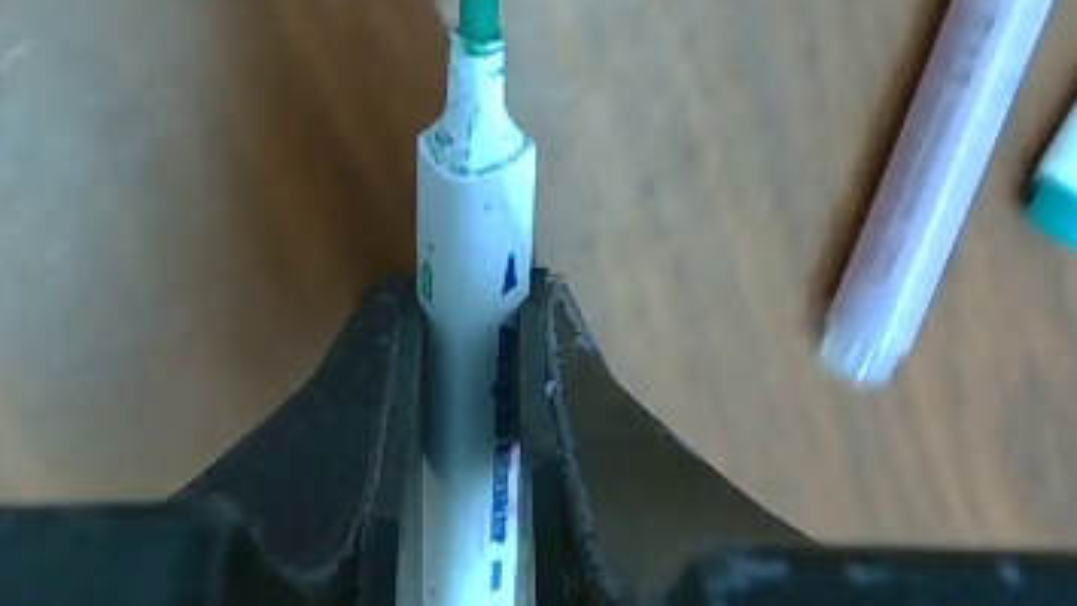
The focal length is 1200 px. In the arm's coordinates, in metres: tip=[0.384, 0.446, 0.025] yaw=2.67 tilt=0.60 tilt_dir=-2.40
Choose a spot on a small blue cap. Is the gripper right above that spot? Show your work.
Small blue cap: at (1063, 214)
Spot straight below the gripper: (472, 299)
Offset right in the picture ≈ 0.081 m
Offset up in the picture ≈ 0.006 m
Picture right, in the arm's axes = (cos(yaw), sin(yaw)) = (cos(2.67), sin(2.67)) = (-0.891, 0.454)
Picture up, in the arm's axes = (-sin(yaw), cos(yaw)) = (-0.454, -0.891)
Move = offset right * picture right + offset up * picture up = 0.081 * (-0.891, 0.454) + 0.006 * (-0.454, -0.891) = (-0.075, 0.031) m
Goal = tip + move = (0.384, 0.446) + (-0.075, 0.031) = (0.309, 0.477) m
Length of the move = sqrt((-0.075)^2 + 0.031^2) = 0.081 m
Lined up (within 0.02 m)? 0.081 >= 0.02, so no
